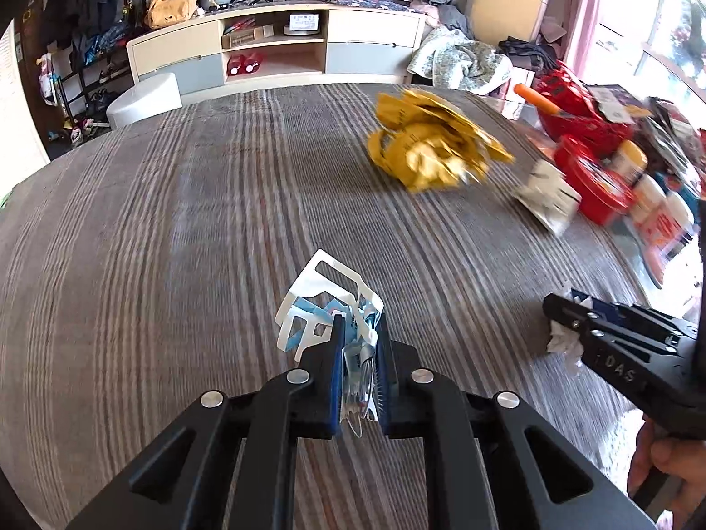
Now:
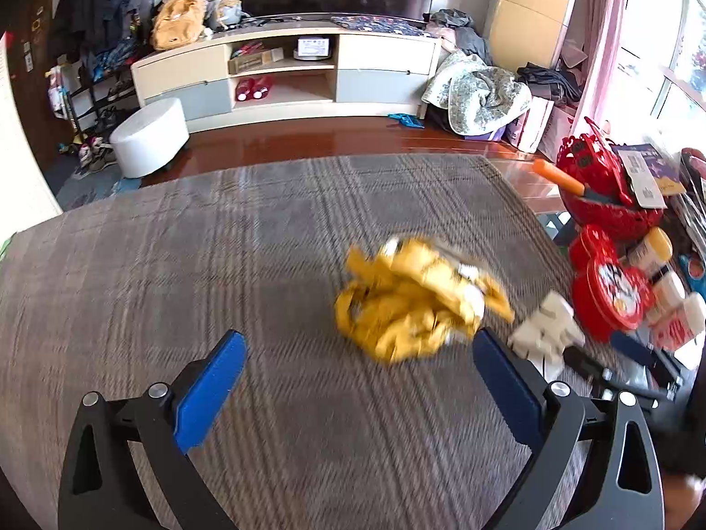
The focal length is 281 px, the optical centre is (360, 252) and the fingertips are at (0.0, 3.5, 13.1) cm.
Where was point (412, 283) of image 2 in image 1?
[431, 112]
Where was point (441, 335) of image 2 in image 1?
[457, 167]
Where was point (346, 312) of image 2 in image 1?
[378, 144]
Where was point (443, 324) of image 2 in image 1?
[457, 158]
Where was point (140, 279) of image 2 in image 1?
[168, 163]
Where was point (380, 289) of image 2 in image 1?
[405, 123]
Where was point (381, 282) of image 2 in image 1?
[405, 117]
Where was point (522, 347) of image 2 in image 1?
[524, 197]
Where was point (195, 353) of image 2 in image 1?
[228, 202]
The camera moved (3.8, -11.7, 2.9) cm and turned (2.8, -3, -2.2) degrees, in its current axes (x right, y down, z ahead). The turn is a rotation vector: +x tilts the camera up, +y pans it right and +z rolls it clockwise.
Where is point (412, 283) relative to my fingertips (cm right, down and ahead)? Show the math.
In image 1: (431, 112)
Lens distortion: too large to triangulate
Depth by eye ≈ 17.0 cm
Right of the camera = (x - centre x) · depth / focal length = (412 - 360) · 17.0 / 281 = 3.1 cm
Down from the camera = (y - centre y) · depth / focal length = (283 - 252) · 17.0 / 281 = 1.9 cm
From the fingertips = (right, down, depth) - fingertips = (3.1, 1.9, 17.0) - (0.0, 3.5, 13.1) = (3.1, -1.6, 3.9) cm
Between the fingers? no
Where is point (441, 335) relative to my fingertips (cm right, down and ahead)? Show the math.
In image 1: (457, 167)
Lens distortion: too large to triangulate
Depth by eye ≈ 19.1 cm
Right of the camera ≈ 5.9 cm
Down from the camera ≈ 6.0 cm
From the fingertips = (right, down, depth) - fingertips = (5.9, 6.0, 19.1) - (0.0, 3.5, 13.1) = (5.9, 2.5, 6.0) cm
Between the fingers? no
